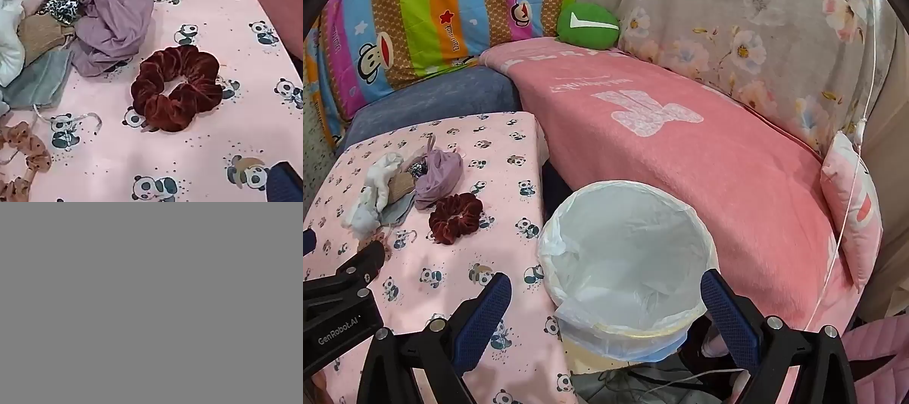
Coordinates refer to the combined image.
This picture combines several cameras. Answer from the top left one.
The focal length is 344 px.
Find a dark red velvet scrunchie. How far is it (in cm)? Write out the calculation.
Pixel: (175, 89)
Opposite edges: (136, 113), (215, 58)
Apparent span = sqrt((215 - 136)**2 + (113 - 58)**2) = 96 px
Actual span ~ 8.7 cm
Depth = focal length * actual span / apparent span = 344 * 8.7 / 96 = 31.2 cm
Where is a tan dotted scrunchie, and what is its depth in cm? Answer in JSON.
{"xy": [11, 161], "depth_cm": 28.2}
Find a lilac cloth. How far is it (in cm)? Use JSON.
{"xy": [114, 27], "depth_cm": 30.8}
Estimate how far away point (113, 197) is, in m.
0.255
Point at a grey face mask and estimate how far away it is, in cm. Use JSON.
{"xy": [39, 83], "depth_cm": 32.0}
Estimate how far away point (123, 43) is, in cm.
29.7
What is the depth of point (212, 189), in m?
0.251
